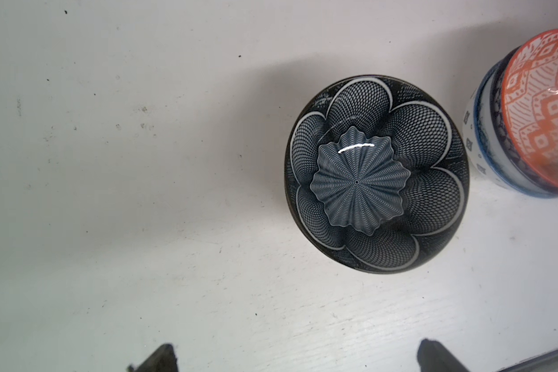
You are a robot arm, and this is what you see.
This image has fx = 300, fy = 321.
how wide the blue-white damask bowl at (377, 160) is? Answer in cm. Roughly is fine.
11

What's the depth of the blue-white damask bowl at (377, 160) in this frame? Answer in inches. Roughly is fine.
9

